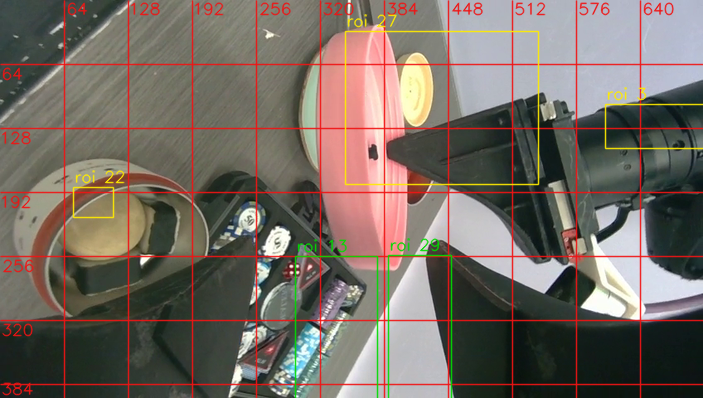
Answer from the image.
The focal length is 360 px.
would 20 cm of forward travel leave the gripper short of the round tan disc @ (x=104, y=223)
nope
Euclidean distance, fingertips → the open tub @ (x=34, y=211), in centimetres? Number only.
21.9
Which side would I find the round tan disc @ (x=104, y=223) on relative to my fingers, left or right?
left
